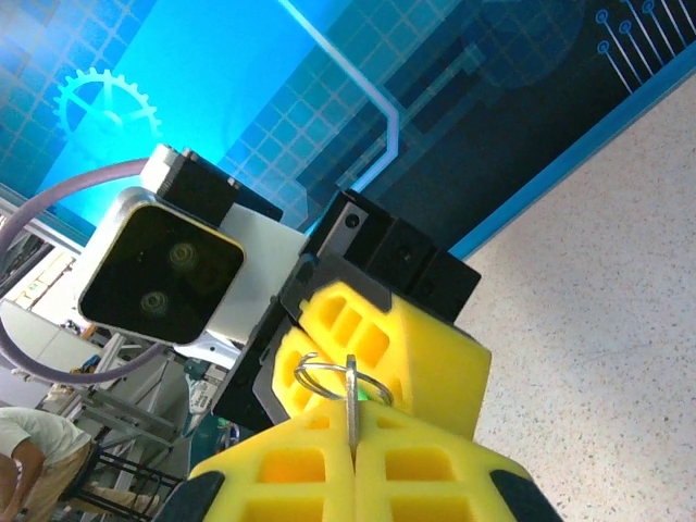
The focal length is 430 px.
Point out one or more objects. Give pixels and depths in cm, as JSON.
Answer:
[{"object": "silver key", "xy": [350, 418], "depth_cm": 7.6}]

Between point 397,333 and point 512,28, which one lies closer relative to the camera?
point 397,333

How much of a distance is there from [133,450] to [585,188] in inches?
154.59

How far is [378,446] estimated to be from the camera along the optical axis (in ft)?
0.233

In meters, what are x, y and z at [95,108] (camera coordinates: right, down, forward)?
(-0.385, -0.238, 0.637)

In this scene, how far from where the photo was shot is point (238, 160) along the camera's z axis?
2.270 feet

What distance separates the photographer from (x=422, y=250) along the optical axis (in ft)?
0.555

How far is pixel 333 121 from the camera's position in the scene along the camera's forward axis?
67.0 centimetres

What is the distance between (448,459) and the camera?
2.71 inches

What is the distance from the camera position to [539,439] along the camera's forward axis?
451 millimetres

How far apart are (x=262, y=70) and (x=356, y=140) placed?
0.176 meters

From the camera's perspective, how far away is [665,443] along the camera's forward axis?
1.211 ft

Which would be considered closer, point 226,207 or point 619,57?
point 226,207

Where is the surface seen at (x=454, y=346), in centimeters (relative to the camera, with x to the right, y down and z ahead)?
(2.7, 2.1, 10.8)

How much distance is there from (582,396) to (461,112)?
452 mm

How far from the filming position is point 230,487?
61 millimetres

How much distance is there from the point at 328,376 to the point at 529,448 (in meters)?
0.424

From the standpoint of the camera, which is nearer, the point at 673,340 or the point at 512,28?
the point at 673,340
